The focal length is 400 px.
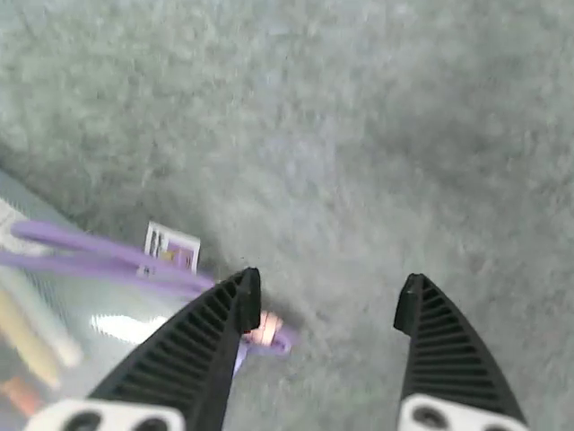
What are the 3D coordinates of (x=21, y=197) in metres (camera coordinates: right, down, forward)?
(-0.144, -0.009, 0.213)

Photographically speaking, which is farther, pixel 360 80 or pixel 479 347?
pixel 360 80

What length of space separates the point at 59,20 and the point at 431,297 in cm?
22.5

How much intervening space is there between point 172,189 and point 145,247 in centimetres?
3.5

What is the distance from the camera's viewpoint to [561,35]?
219mm

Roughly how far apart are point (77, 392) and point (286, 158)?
0.169m

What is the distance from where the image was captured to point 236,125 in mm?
216

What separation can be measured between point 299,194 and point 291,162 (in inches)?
0.69

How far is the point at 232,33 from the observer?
0.214 meters

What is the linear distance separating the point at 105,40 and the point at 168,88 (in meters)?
0.040

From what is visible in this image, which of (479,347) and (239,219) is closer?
(479,347)

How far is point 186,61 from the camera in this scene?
0.700ft

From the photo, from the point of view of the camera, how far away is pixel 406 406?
0.075m

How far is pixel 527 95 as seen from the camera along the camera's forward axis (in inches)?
8.65

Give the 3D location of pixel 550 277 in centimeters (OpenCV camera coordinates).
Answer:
(14.1, 3.4, 22.5)

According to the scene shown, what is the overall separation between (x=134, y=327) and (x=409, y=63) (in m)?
0.205

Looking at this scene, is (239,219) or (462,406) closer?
(462,406)

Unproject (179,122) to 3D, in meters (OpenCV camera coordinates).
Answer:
(-0.062, -0.050, 0.215)

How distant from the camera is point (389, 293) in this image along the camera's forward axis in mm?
223

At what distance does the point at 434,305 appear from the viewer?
111mm

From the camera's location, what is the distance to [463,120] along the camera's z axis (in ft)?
0.719
